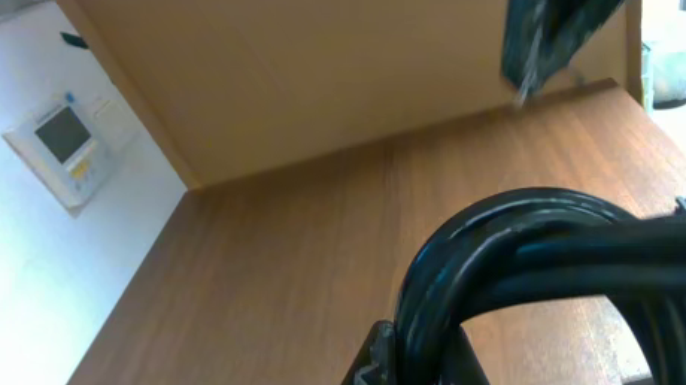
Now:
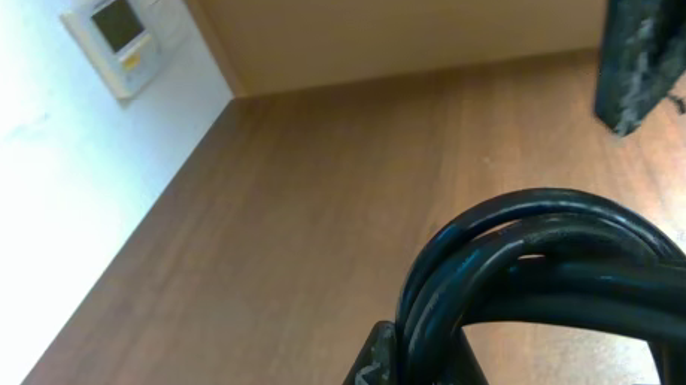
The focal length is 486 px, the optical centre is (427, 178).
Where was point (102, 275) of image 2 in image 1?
out of view
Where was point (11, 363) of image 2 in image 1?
out of view
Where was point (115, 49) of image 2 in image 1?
[62, 160]
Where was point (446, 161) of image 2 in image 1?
[403, 225]
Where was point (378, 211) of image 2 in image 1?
[342, 283]
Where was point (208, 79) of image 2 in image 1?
[159, 176]
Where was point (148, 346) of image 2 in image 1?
out of view
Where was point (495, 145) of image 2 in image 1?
[448, 203]
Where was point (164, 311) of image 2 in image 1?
out of view
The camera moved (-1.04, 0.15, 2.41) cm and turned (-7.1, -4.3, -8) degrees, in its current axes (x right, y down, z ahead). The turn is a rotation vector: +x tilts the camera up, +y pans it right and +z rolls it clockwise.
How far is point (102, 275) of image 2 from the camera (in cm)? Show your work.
Match in image 1: out of view, so can't triangulate
Depth ≈ 59.7 cm
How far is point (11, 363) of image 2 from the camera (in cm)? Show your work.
Match in image 1: out of view, so can't triangulate
Depth ≈ 48.6 cm
